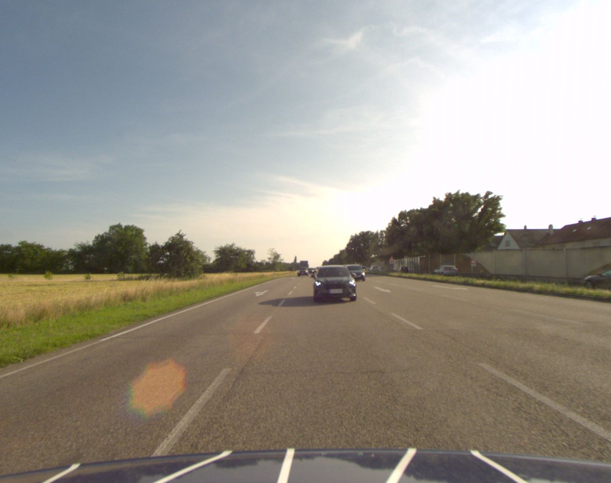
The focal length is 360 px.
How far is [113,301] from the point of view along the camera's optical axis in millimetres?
14659

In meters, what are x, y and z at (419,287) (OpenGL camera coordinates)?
(6.67, -2.77, -21.44)

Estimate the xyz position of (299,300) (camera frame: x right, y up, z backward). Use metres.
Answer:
(-0.35, -2.77, -16.63)

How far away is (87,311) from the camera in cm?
1307

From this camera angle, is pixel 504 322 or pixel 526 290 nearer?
pixel 504 322

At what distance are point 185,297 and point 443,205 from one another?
5449cm

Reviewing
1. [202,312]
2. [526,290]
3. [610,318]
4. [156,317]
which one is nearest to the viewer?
[610,318]

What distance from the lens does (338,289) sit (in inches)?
664

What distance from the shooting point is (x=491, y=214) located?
64.3 meters

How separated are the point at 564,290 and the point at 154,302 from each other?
59.7 feet

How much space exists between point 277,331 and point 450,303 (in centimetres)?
749

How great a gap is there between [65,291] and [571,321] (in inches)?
982

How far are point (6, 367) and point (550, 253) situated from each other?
39.6m

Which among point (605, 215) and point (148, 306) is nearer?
point (148, 306)

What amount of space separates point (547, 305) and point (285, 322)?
29.1 feet

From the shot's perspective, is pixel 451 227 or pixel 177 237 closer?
pixel 177 237

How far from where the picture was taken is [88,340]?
8190 millimetres

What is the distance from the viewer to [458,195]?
65479mm

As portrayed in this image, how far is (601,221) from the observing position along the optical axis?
59.1 meters

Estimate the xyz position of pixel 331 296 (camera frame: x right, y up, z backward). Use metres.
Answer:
(1.23, -2.78, -17.83)

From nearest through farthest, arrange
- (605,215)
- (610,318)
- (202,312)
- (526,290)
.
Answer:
(610,318), (202,312), (526,290), (605,215)

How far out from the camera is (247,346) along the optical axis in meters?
7.46

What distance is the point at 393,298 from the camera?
16116mm
